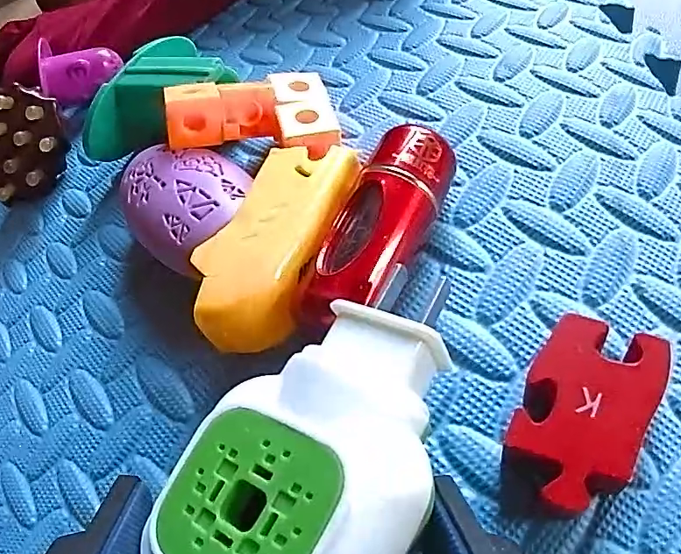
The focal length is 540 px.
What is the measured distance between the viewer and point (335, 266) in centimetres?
14.1

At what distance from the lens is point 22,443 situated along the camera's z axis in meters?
0.168

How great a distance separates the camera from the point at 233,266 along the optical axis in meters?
0.146

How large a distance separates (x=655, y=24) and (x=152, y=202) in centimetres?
23.7

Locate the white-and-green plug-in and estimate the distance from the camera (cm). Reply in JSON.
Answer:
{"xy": [294, 519], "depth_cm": 8.5}

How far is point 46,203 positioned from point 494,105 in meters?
0.217

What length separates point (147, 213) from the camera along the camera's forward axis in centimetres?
17.0

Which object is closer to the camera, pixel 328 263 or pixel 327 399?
pixel 327 399

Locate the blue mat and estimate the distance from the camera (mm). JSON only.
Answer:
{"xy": [600, 221], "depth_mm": 155}

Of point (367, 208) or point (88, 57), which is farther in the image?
point (88, 57)

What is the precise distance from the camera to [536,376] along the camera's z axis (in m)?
0.118

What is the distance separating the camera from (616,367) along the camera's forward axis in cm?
11.3

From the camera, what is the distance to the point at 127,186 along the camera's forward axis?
0.183 metres

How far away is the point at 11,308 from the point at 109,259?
57 millimetres

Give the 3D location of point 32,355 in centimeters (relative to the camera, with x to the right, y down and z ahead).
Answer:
(-12.4, 2.9, 19.0)

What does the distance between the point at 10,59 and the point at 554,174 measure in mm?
336

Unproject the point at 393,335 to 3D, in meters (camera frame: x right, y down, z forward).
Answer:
(0.011, 0.012, 0.110)

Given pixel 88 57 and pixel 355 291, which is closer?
pixel 355 291

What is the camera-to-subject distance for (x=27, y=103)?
0.225 m
